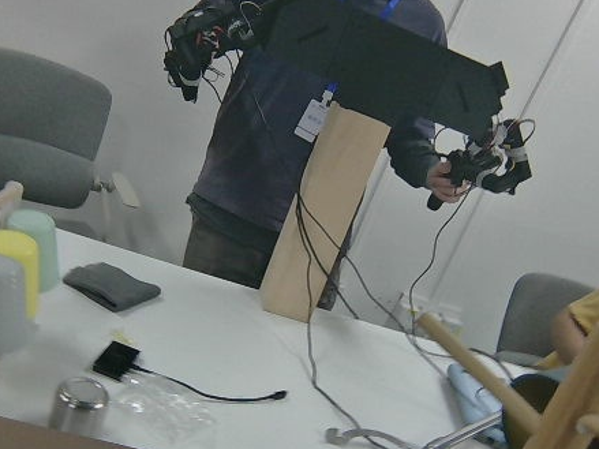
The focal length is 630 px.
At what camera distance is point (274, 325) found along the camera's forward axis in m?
1.131

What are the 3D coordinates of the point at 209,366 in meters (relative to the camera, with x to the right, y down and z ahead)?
(-0.131, 0.206, 0.909)

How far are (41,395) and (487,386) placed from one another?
55.8 cm

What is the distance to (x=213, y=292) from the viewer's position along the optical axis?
116.6cm

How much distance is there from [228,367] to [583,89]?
6.844 ft

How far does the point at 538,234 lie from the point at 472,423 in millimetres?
1874

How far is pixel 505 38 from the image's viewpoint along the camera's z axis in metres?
2.402

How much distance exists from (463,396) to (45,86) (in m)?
1.745

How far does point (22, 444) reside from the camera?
0.486 metres

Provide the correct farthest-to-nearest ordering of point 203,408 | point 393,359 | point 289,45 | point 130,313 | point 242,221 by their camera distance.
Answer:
point 242,221 > point 393,359 > point 289,45 > point 130,313 > point 203,408

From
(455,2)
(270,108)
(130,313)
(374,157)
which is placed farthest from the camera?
(455,2)

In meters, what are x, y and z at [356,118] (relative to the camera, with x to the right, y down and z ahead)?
(0.096, -0.178, 1.083)

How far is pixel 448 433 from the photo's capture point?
0.988m

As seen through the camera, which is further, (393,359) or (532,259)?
(532,259)

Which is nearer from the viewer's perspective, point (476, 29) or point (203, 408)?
point (203, 408)

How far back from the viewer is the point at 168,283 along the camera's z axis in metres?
1.130

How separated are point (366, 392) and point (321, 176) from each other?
374 mm

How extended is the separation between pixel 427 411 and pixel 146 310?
48.5 centimetres

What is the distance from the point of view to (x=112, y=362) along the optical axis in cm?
80.2

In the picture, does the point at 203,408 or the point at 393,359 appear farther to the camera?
the point at 393,359

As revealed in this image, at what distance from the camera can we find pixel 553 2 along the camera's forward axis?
7.785 feet

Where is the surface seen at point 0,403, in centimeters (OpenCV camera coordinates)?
(-32.6, 19.5, 67.2)

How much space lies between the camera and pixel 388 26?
1028mm
